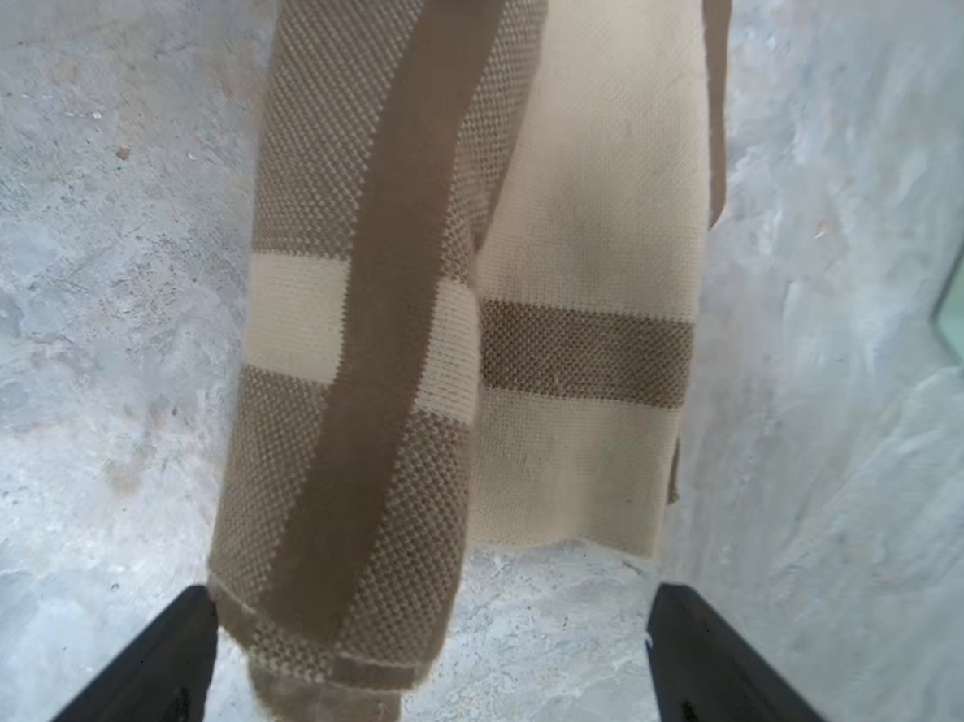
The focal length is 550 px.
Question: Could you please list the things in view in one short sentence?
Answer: In view are a brown and beige patterned cloth, a mottled grey surface, two dark gripper fingertips and part of a pale green object at the right edge.

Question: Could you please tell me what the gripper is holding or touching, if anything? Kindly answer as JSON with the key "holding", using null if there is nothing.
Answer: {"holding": null}

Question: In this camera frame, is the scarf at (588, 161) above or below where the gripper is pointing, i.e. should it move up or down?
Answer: up

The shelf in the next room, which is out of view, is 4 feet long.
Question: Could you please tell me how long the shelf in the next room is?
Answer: The shelf in the next room is 4 feet long.

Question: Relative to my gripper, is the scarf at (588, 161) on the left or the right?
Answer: right

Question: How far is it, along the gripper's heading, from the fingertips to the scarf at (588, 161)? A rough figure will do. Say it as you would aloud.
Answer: fifteen centimetres

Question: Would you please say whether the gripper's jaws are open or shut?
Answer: Open

